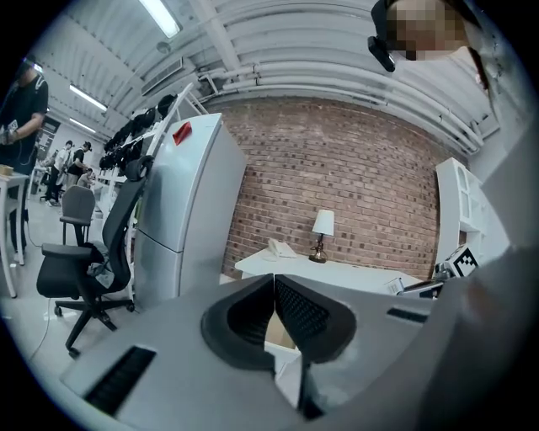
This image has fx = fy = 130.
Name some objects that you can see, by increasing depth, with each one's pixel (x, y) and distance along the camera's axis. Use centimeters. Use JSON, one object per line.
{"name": "silver refrigerator", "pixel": [189, 199], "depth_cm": 59.0}
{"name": "red cloth", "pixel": [185, 130], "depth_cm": 62.7}
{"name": "table lamp", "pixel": [324, 222], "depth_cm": 85.6}

